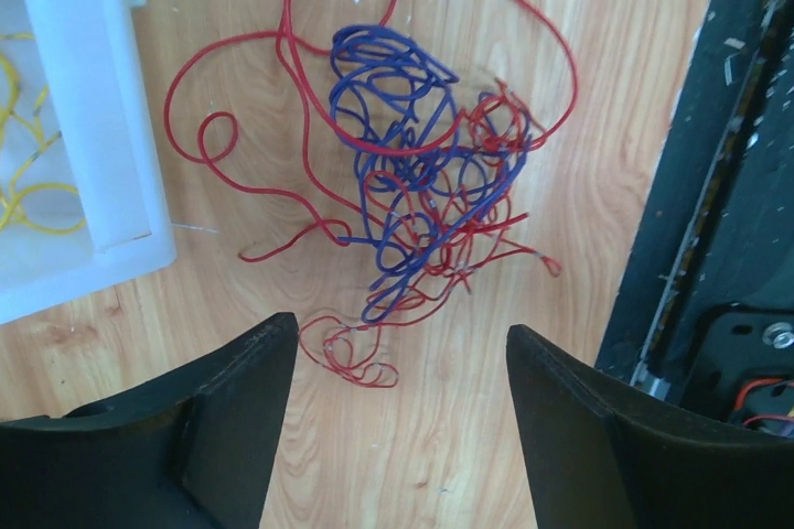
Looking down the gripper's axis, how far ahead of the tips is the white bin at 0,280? approximately 1.5cm
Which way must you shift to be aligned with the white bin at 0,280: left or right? left
